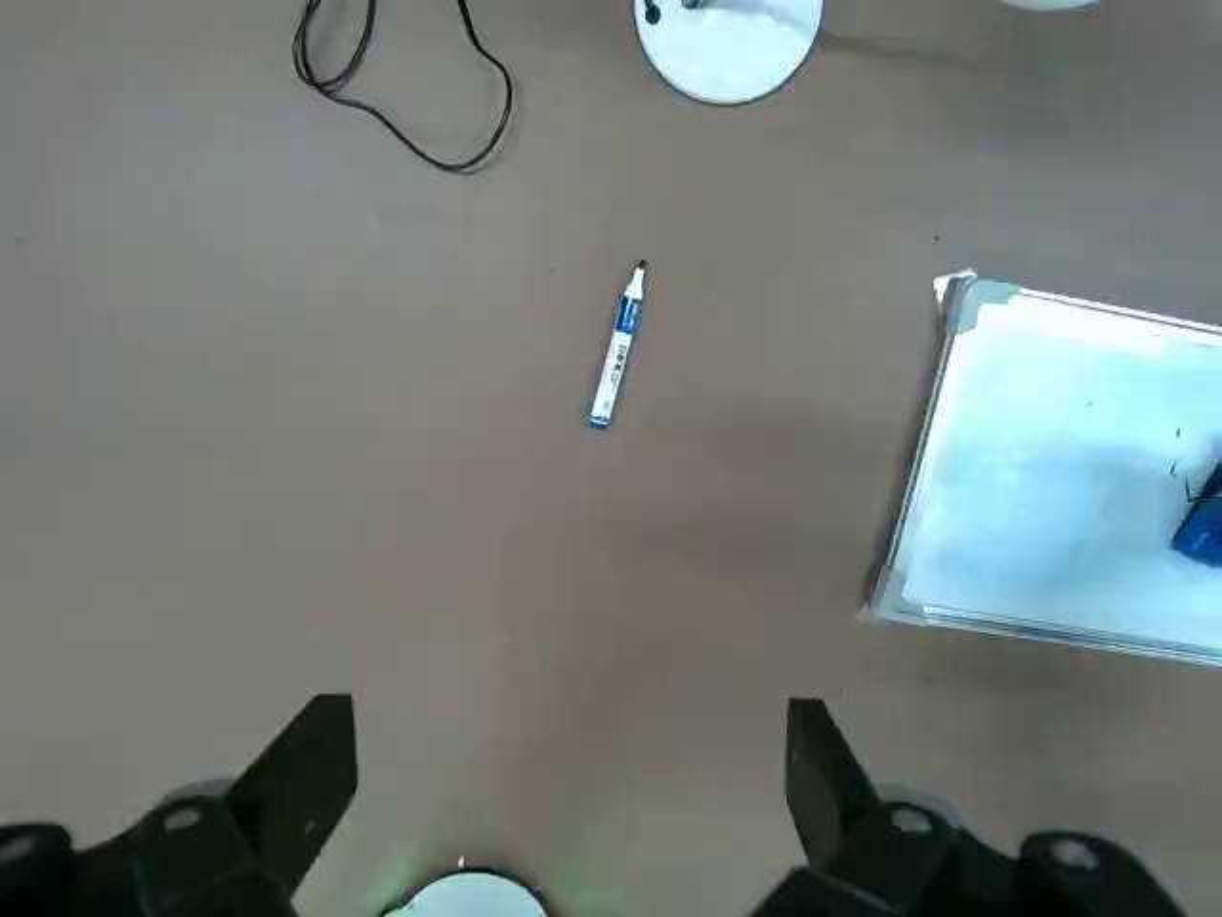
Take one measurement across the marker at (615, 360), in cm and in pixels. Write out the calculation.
Actual span ≈ 13.6 cm
Edges: (598, 426), (643, 260)
Span in pixels = √((643 − 598)² + (426 − 260)²) = 172 px
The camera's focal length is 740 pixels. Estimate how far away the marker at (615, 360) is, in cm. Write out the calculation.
Depth = focal length × actual span / span in pixels = 740 × 13.6 / 172 = 58.5 cm
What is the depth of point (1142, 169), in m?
0.59
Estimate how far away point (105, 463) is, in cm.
60.3
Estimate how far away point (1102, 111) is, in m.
0.58
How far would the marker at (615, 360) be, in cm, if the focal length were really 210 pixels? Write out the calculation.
Depth = focal length × actual span / span in pixels = 210 × 13.6 / 172 = 16.6 cm
